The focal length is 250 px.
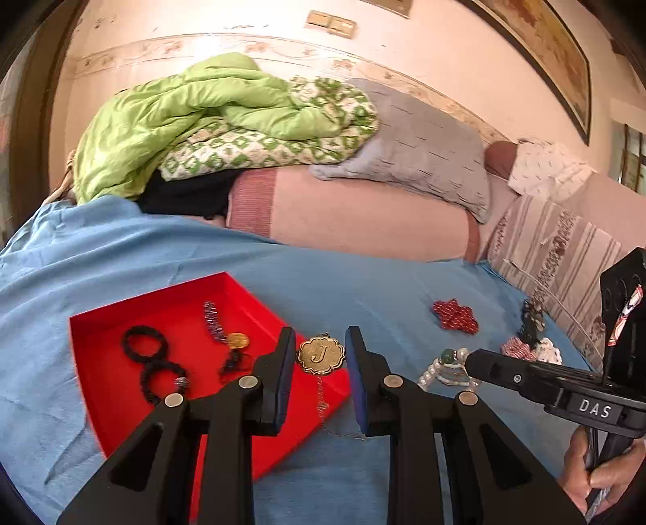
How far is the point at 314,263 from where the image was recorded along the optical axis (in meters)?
0.507

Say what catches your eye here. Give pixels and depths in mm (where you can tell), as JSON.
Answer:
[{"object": "red tray", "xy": [121, 403]}, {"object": "grey pillow", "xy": [423, 149], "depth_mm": 627}, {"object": "beaded strand", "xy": [214, 323]}, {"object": "blue bedsheet", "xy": [363, 282], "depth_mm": 481}, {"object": "green quilt", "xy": [194, 121], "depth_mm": 483}, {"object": "gold coin charm", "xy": [237, 340], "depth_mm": 271}]

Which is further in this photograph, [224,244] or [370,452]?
[224,244]

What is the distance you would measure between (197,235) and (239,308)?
0.224 m

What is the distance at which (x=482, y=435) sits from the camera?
0.050m

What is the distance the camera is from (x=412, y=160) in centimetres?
61.0

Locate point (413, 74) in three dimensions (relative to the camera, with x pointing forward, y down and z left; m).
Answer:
(0.679, -0.744, -0.351)

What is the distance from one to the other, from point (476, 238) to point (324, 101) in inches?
26.18

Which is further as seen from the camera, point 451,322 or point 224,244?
point 224,244

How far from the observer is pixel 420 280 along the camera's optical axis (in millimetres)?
551

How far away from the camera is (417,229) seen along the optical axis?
663 millimetres

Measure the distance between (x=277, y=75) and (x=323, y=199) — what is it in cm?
47.5

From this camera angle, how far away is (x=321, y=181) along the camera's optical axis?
57.3cm

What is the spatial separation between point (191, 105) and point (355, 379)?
635 millimetres

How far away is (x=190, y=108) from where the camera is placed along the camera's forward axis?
44.1 cm

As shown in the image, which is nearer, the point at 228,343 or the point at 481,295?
the point at 228,343

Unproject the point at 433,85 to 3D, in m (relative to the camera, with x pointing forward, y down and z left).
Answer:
(0.708, -0.732, -0.446)

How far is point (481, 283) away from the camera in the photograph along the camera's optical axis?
2.039ft
